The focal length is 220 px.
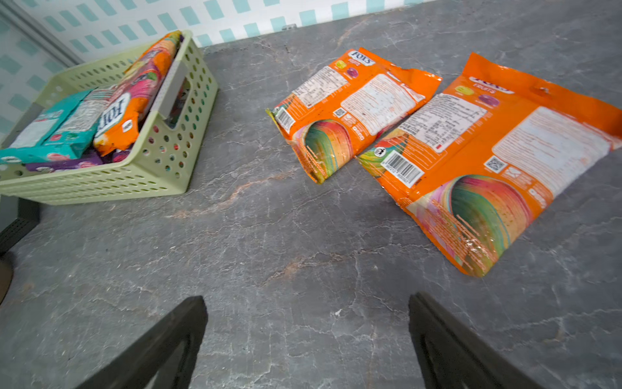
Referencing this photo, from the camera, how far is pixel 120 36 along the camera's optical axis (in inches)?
20.32

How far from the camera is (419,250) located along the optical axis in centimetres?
19.1

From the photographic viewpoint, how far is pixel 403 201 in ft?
0.664

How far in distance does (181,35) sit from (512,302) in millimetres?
456

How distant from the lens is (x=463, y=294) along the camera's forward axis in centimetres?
17.0

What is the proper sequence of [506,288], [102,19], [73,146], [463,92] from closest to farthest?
[506,288] → [463,92] → [73,146] → [102,19]

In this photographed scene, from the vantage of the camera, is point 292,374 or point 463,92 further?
point 463,92

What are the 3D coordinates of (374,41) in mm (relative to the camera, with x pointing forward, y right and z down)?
(323, 102, -203)

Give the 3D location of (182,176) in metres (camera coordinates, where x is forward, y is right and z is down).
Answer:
(0.284, -0.162, -0.014)

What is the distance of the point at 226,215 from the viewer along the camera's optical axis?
261mm

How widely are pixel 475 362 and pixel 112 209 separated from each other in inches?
16.61

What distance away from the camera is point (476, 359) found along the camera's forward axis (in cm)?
6.1

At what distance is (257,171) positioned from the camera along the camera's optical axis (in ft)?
0.907

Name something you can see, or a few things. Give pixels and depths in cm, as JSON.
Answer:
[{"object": "orange bag", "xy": [363, 101], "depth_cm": 25.3}]

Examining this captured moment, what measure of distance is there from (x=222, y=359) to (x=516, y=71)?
373 millimetres

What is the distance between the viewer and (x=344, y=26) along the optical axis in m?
0.357

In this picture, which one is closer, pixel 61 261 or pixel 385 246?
pixel 385 246

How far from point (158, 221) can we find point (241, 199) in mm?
120
